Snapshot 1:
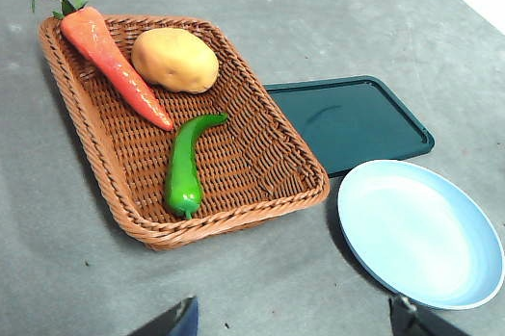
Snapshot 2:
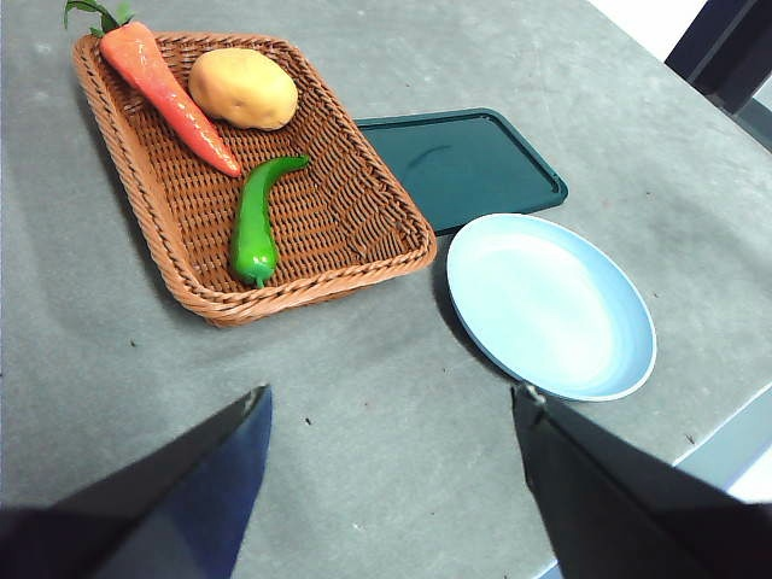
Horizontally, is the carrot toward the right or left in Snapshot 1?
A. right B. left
B

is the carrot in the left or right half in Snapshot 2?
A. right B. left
B

